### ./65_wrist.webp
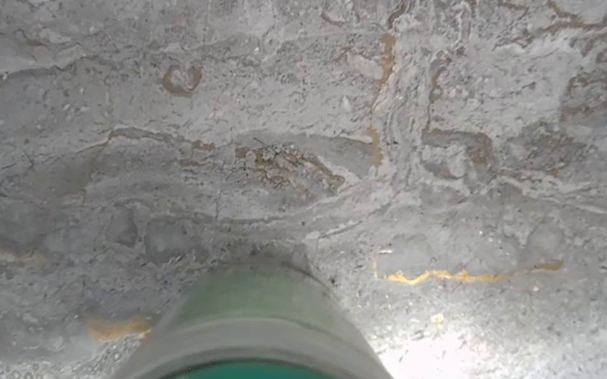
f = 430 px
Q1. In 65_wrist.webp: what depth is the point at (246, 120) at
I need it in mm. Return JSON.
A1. {"result_mm": 160}

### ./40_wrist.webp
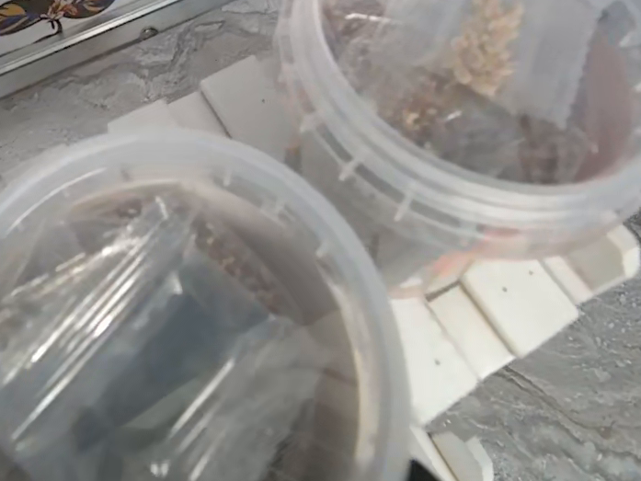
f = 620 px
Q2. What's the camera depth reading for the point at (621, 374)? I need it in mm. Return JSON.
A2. {"result_mm": 493}

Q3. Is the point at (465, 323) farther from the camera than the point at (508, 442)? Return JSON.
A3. {"result": false}

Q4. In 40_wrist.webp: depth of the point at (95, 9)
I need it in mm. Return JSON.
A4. {"result_mm": 500}

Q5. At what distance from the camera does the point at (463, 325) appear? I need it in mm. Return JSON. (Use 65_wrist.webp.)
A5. {"result_mm": 167}

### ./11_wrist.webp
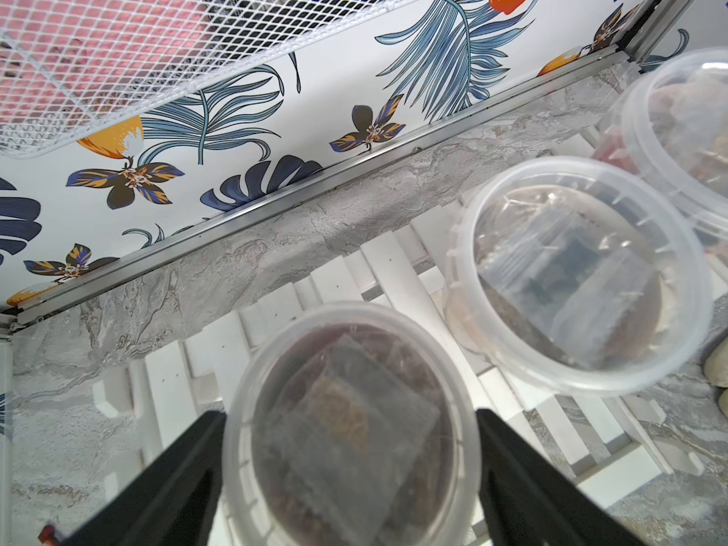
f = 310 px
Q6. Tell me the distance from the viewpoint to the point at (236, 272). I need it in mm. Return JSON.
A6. {"result_mm": 462}

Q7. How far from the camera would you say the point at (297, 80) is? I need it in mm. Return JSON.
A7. {"result_mm": 359}

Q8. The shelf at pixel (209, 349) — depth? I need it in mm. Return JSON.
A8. {"result_mm": 155}

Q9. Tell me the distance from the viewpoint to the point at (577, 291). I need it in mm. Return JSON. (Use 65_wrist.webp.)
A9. {"result_mm": 172}

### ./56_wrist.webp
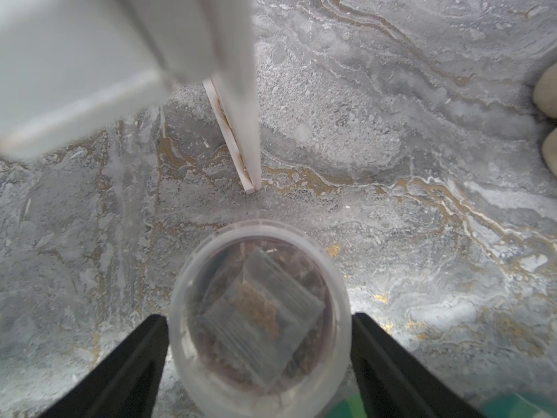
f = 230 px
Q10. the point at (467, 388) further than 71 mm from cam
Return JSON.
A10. {"result": true}

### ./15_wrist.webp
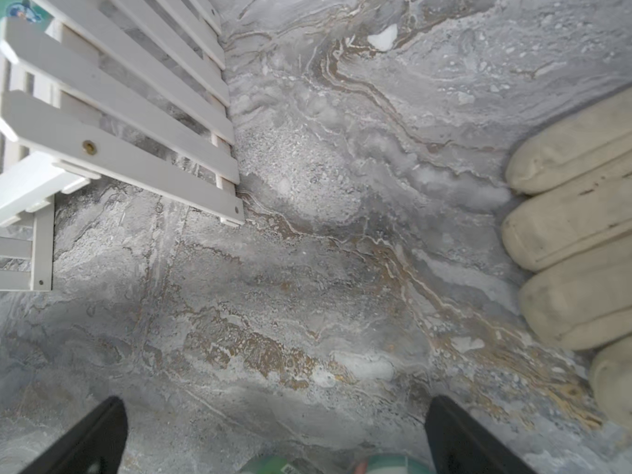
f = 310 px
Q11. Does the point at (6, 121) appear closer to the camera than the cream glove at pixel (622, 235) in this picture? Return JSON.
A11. {"result": true}

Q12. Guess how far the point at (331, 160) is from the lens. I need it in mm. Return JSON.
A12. {"result_mm": 248}

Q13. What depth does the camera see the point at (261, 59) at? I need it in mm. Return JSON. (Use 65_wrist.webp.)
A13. {"result_mm": 161}

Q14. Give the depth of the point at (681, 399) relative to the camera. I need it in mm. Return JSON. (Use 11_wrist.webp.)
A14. {"result_mm": 394}

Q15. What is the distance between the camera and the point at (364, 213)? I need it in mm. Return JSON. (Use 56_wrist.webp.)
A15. {"result_mm": 156}

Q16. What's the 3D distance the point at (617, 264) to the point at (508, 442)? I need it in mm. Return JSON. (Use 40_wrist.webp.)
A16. {"result_mm": 310}

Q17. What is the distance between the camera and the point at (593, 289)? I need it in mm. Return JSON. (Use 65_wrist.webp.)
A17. {"result_mm": 172}

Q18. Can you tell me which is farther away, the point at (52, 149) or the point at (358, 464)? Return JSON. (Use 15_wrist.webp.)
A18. {"result": "point at (358, 464)"}

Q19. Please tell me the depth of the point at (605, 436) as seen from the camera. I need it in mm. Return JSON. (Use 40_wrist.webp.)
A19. {"result_mm": 475}

